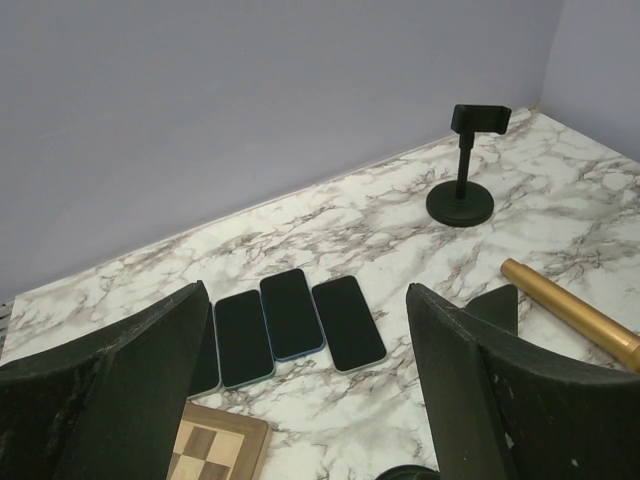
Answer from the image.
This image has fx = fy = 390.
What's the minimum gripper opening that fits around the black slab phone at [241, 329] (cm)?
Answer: 6.9 centimeters
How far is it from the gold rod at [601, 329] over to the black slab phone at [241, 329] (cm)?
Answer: 45.3 centimeters
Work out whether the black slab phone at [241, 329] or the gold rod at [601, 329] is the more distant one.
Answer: the black slab phone
